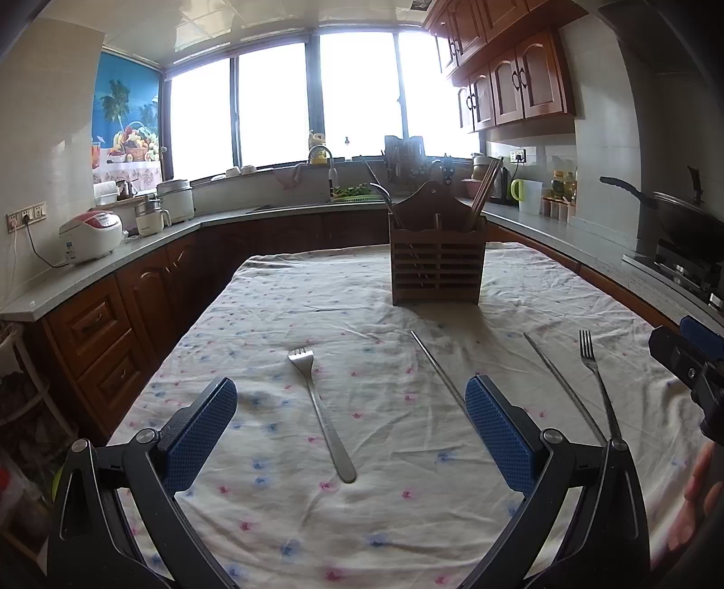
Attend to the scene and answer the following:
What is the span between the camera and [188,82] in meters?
1.58

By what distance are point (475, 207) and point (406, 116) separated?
6.177 feet

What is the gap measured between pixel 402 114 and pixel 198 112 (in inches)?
66.58

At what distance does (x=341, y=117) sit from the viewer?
1807 mm

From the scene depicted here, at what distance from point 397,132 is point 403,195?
64.2 cm

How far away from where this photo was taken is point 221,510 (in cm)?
14.0

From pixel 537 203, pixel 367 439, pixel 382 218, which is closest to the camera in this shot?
pixel 367 439

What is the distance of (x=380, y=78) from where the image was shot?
1673 mm

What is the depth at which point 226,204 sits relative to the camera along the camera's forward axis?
1.89 m

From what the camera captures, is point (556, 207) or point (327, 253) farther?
point (556, 207)

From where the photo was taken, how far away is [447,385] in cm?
25.6

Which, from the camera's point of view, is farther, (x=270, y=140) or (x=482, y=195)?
(x=270, y=140)

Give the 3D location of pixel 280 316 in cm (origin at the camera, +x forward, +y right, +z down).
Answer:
(41.3, -10.1, 2.8)

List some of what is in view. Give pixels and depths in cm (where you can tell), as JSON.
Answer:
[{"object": "slatted wooden utensil holder", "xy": [437, 261], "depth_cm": 39.4}, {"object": "rice cooker", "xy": [91, 236]}]

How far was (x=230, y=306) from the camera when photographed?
0.45 metres

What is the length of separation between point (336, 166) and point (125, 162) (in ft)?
5.17

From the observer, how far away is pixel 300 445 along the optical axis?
0.20 metres

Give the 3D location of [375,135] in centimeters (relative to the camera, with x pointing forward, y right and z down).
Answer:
(185.5, 20.6, -122.4)
